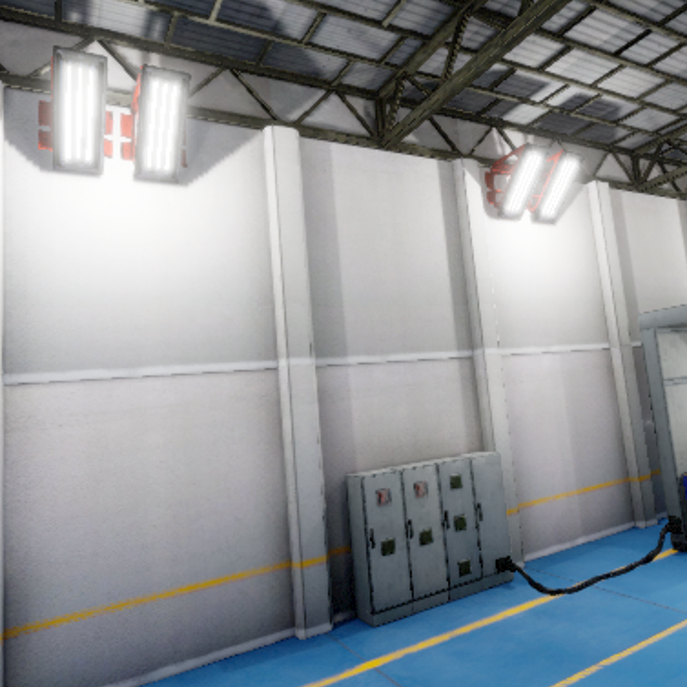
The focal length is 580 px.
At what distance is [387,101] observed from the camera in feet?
36.1

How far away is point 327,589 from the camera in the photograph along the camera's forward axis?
9162 mm

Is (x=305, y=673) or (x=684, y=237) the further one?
(x=684, y=237)

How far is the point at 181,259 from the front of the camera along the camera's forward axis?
9107 millimetres

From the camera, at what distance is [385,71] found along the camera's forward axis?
1030 cm

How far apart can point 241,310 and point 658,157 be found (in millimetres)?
12239

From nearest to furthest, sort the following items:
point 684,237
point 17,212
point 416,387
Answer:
1. point 17,212
2. point 416,387
3. point 684,237

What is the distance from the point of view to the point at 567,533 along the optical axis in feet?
38.0

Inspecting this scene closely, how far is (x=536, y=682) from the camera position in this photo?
6.60m

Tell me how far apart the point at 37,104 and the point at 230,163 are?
104 inches

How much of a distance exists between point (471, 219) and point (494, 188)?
120cm

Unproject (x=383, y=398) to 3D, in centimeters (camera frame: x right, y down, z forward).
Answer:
(76, 93, 1022)

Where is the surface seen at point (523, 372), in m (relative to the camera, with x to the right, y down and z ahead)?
(3.76, 0.59, 11.63)

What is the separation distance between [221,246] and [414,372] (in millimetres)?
3952

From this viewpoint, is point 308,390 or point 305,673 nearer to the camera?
point 305,673

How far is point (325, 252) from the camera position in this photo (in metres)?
10.1

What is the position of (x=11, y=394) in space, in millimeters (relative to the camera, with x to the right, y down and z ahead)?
(-4087, 610, 8065)

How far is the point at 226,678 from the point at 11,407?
4413 mm

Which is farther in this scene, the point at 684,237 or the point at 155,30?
the point at 684,237

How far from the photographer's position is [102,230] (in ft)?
28.6

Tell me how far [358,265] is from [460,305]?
2.27 m

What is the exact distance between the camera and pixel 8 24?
860 cm

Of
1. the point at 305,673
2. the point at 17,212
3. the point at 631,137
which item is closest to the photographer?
the point at 305,673
